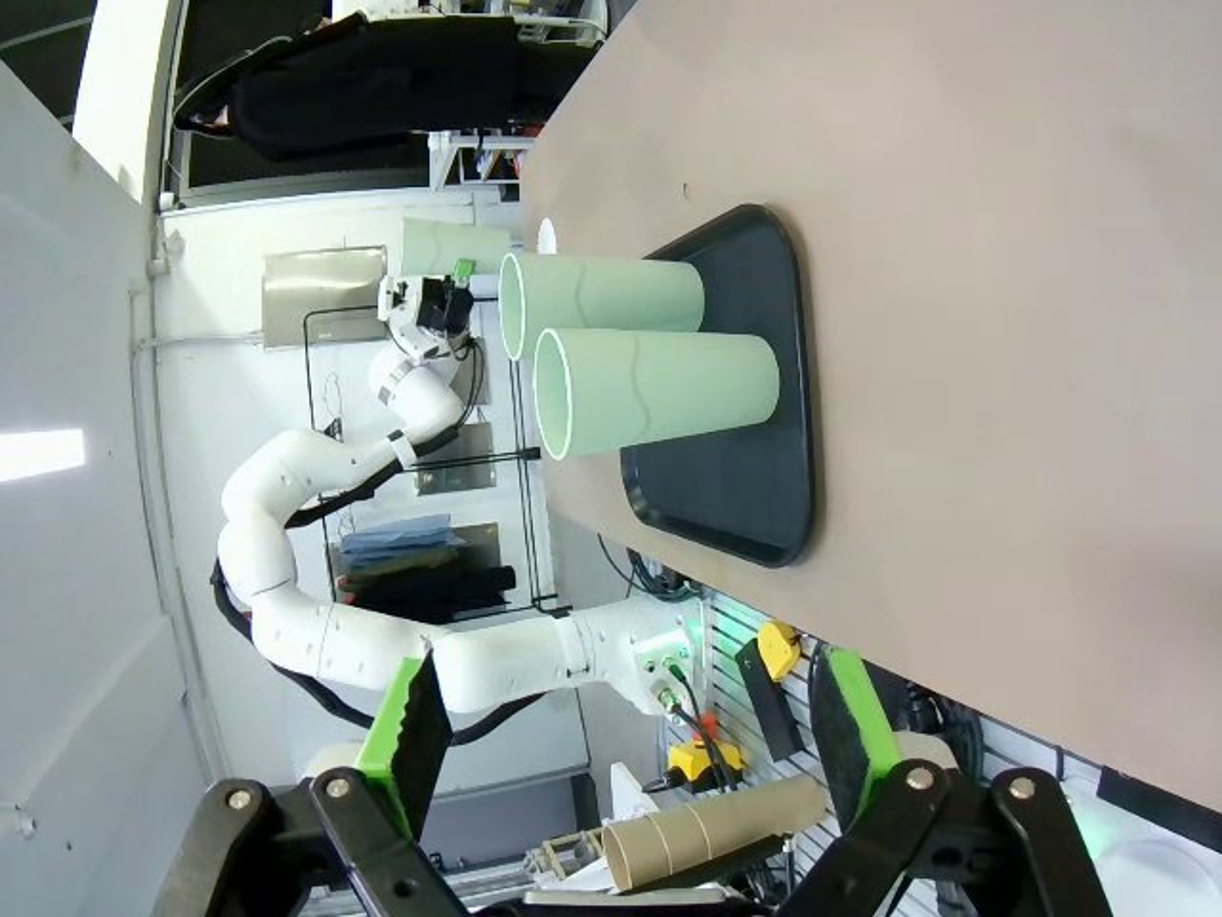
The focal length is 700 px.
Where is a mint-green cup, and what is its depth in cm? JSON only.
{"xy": [613, 390], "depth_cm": 42.5}
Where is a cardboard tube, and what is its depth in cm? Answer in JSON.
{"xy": [659, 845], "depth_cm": 64.8}
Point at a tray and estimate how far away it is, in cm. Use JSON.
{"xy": [732, 491], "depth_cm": 55.9}
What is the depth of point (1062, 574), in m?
0.27
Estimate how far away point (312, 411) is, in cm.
385.4
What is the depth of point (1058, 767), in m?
0.41
